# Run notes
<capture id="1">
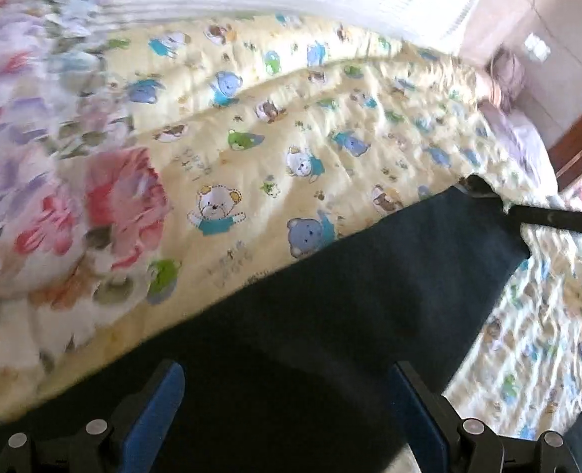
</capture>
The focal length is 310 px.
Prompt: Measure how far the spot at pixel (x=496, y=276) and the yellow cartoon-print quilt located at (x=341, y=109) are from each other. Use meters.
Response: 0.212

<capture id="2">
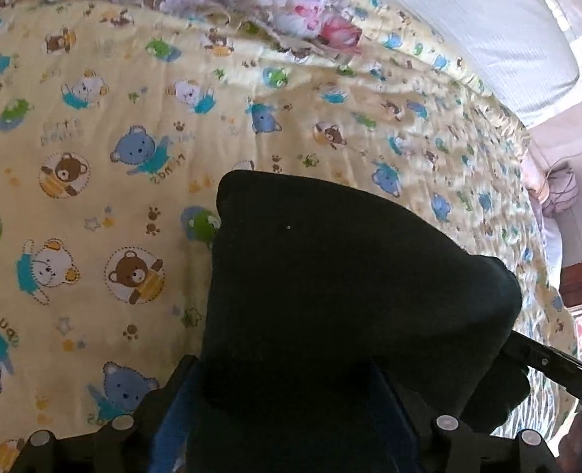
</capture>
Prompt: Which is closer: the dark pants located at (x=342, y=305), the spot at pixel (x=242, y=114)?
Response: dark pants located at (x=342, y=305)

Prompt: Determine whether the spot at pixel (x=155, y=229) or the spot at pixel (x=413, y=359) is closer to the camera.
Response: spot at pixel (x=413, y=359)

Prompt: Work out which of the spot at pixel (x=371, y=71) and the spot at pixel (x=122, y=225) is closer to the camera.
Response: spot at pixel (x=122, y=225)

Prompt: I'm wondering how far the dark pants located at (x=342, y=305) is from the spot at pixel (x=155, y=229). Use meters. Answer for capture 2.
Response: 0.105

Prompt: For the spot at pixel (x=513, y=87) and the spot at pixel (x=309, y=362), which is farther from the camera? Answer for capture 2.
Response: spot at pixel (x=513, y=87)

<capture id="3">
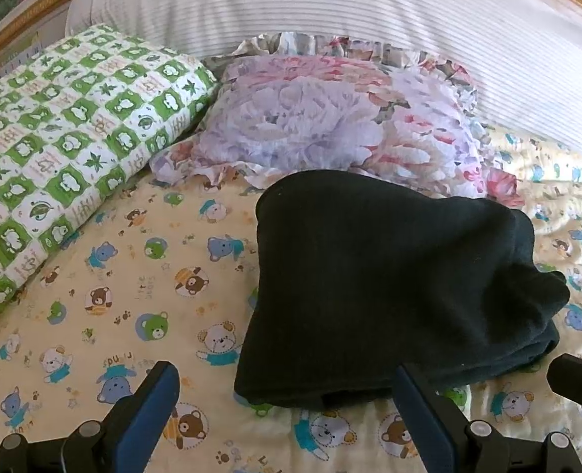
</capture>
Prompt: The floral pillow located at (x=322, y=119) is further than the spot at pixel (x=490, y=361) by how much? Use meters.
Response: 0.202

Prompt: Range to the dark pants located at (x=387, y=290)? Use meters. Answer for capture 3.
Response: 0.159

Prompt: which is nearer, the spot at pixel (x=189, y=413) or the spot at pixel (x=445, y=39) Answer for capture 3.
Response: spot at pixel (x=189, y=413)

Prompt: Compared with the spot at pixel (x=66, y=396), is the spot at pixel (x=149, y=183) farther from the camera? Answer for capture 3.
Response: yes

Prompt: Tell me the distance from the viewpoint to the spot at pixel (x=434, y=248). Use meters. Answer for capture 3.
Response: 0.179

